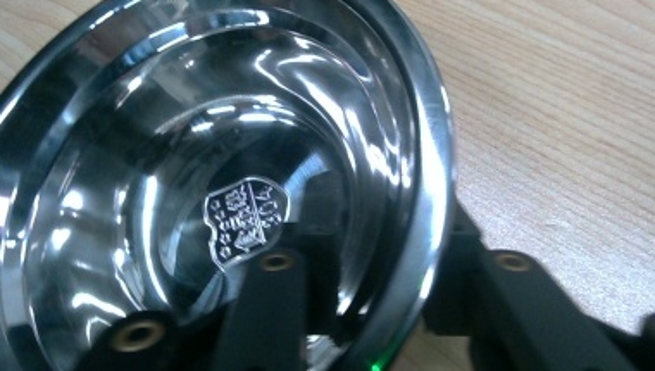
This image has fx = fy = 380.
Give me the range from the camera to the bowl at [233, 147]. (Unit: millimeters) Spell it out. one hundred twenty millimetres
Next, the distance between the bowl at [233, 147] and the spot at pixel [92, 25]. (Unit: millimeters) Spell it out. fifty millimetres
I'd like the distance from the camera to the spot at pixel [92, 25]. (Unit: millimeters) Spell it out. one hundred five millimetres
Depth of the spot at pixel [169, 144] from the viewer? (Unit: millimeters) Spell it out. one hundred twenty-three millimetres
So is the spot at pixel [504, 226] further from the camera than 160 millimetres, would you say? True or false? false
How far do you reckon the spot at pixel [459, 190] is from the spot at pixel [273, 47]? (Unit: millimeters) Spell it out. seventy millimetres
